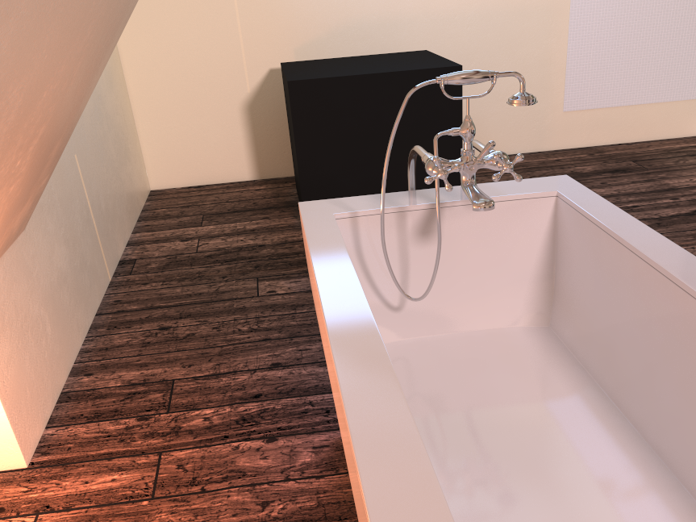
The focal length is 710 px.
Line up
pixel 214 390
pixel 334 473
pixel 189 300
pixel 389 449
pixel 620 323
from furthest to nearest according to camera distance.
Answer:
pixel 189 300 > pixel 214 390 > pixel 334 473 > pixel 620 323 > pixel 389 449

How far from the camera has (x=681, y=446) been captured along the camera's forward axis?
4.67 ft

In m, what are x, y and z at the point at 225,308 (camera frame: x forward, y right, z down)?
(2.99, -0.51, 0.20)

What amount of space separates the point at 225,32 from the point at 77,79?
2892mm

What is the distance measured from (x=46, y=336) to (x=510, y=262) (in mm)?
1540

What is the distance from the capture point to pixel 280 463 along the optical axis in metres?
2.01

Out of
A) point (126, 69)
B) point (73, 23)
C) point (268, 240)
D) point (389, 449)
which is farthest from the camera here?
point (126, 69)

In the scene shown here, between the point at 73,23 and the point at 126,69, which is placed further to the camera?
the point at 126,69

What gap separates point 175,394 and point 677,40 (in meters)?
4.17

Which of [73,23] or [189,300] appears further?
[189,300]

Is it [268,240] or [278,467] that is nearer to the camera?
[278,467]

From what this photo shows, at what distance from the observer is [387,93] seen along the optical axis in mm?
3629

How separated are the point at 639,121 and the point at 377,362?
4.48 metres

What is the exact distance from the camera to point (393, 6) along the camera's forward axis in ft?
14.9

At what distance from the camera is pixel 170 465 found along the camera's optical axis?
204 cm

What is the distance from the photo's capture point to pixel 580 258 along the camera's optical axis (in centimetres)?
187

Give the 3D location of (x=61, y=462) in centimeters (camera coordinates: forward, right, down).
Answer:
(209, -85, 60)

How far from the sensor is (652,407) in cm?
153

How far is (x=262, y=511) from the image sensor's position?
184cm

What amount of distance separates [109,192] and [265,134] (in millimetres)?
1401

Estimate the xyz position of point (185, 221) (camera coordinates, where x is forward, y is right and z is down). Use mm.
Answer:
(4124, -932, -226)

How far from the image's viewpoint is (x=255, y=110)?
468 centimetres

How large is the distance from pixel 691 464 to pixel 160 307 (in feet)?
7.30
